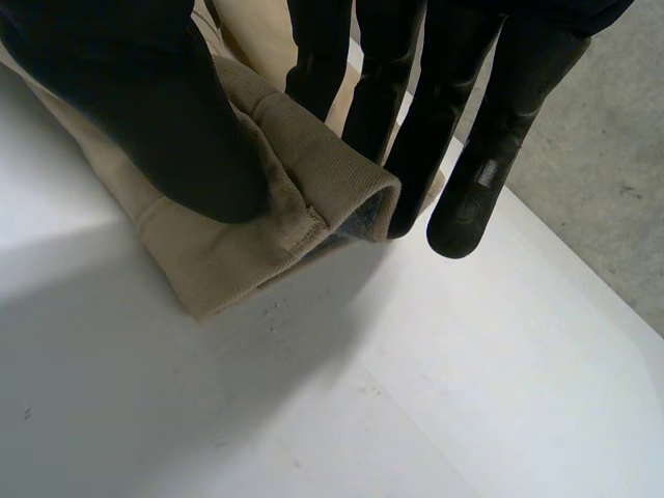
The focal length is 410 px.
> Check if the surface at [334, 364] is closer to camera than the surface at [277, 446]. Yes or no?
no
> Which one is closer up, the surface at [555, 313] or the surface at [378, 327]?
the surface at [378, 327]
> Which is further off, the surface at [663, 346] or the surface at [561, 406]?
the surface at [663, 346]
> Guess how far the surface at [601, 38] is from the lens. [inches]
20.8 inches
